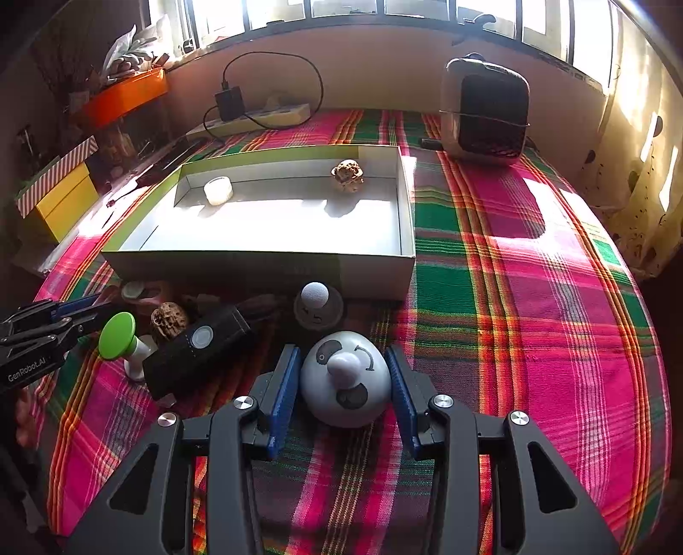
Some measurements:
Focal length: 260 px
Query: i need the depth for point (304, 165)
(Unit: meters) Number only.
Result: 0.238
Query: i need the depth for point (131, 310)
(Unit: meters) Number only.
Result: 0.148
Query: i need the depth for point (420, 230)
(Unit: meters) Number only.
Result: 0.190
Query: i need the depth for point (310, 90)
(Unit: meters) Number only.
Result: 0.432
Query: i need the depth for point (199, 111)
(Unit: meters) Number only.
Result: 0.473
Query: i need the depth for point (323, 474)
(Unit: meters) Number only.
Result: 0.094
